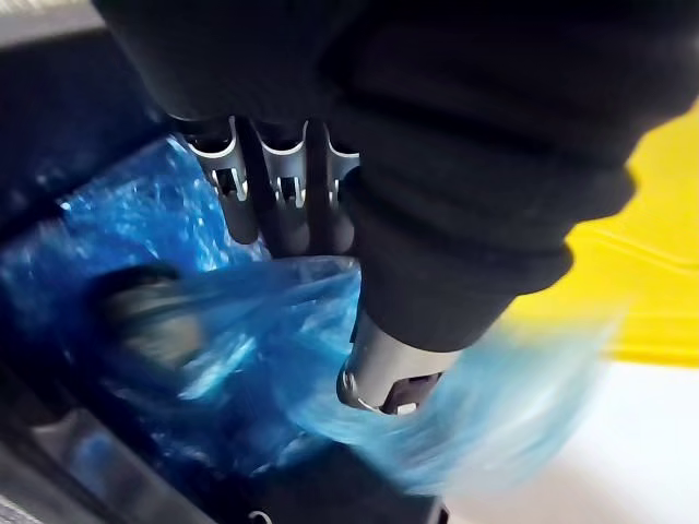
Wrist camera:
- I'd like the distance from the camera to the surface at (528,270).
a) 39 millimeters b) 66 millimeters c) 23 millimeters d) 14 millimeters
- b
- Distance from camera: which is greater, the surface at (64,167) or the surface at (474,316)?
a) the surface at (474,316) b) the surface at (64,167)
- b
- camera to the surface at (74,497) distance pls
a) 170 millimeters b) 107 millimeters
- a
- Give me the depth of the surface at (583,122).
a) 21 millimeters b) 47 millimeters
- b
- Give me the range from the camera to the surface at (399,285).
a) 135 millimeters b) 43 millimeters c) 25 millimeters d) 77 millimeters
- d
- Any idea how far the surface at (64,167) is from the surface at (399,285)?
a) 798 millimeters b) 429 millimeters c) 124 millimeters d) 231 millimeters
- d
